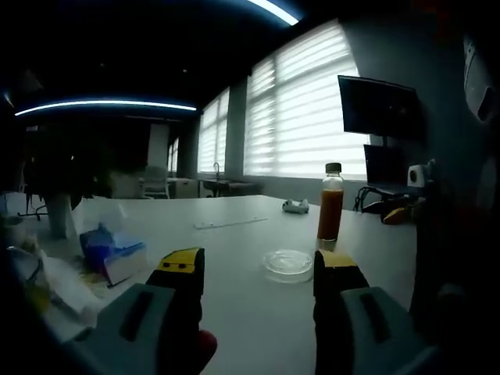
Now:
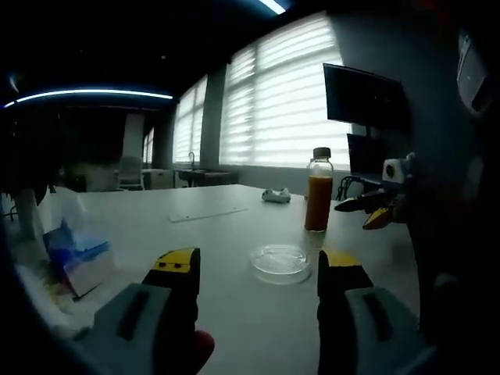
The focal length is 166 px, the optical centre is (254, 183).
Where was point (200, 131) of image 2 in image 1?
[224, 142]
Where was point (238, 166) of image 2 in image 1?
[262, 176]
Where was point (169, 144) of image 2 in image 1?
[193, 155]
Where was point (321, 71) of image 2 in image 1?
[337, 82]
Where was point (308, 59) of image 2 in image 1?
[326, 69]
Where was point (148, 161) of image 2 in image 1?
[173, 170]
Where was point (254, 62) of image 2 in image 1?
[273, 74]
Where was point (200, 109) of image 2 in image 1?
[224, 121]
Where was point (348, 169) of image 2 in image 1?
[365, 180]
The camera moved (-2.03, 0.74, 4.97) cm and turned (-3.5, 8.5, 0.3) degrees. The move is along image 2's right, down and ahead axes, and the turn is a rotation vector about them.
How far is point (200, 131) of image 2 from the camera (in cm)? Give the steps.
In image 1: (224, 142)
Lens distortion: small
With the camera's turn undone = (224, 142) rotated by (3.5, -8.5, -0.3) degrees = (197, 129)
Parallax in x = 197 - 200 = -3 px, too small to triangulate
Depth ~ 299.9 cm
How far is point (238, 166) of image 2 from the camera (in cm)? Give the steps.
In image 1: (262, 176)
Lens distortion: small
With the camera's turn undone = (262, 176) rotated by (3.5, -8.5, -0.3) degrees = (237, 166)
Parallax in x = 237 - 238 = -1 px, too small to triangulate
Depth ~ 217.3 cm
